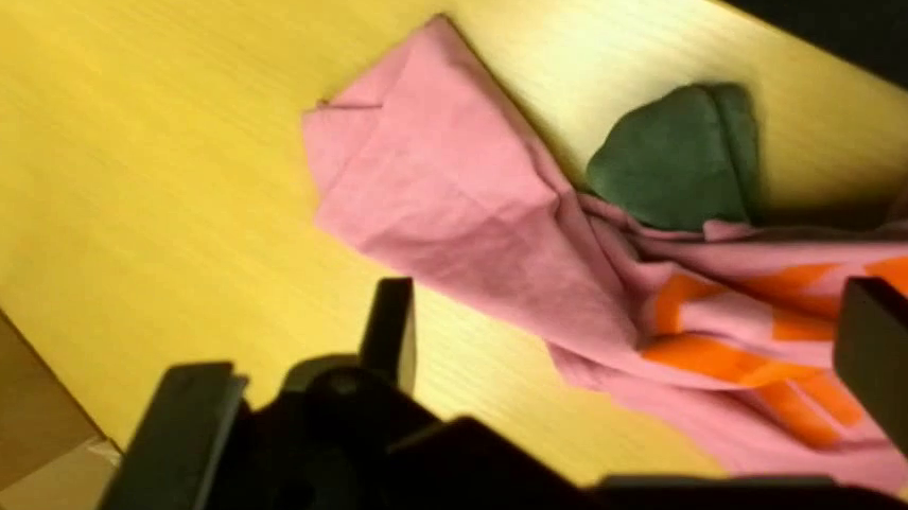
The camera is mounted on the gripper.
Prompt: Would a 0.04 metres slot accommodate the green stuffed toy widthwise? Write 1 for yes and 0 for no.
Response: 0

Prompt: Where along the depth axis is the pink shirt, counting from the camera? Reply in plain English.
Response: It's roughly 0.403 metres from the lens.

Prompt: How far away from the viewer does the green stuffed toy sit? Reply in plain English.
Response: The green stuffed toy sits about 0.361 metres away.

